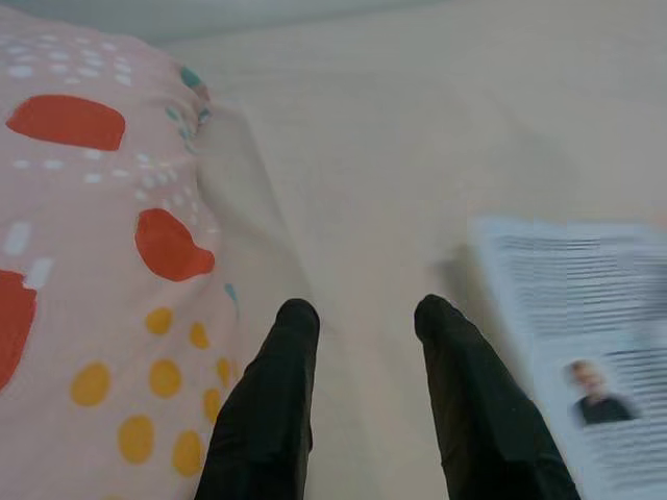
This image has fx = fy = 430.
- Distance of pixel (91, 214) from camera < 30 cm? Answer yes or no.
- yes
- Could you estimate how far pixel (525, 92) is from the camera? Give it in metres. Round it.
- about 0.49 m
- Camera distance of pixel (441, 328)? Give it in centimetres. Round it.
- about 9 cm
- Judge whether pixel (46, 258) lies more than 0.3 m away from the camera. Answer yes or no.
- no
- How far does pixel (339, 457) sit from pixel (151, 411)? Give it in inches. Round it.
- about 4 in
